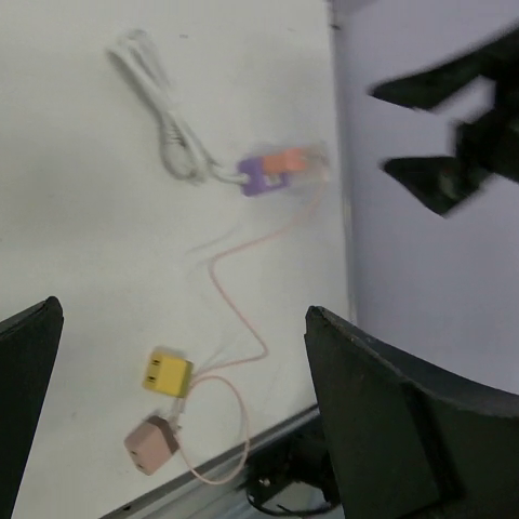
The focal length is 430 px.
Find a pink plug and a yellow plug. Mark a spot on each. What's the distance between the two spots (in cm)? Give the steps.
Pink plug: at (152, 443), depth ≈ 43.7 cm
Yellow plug: at (167, 373), depth ≈ 45.5 cm
Offset in the image plane ≈ 7.0 cm
Depth offset = 45.5 − 43.7 = 1.8 cm
Distance = √(offset in the image plane² + depth offset²) = √(7.0² + 1.8²) = 7.2 cm
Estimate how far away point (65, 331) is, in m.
0.402
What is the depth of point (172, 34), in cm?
50.5
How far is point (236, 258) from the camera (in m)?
0.572
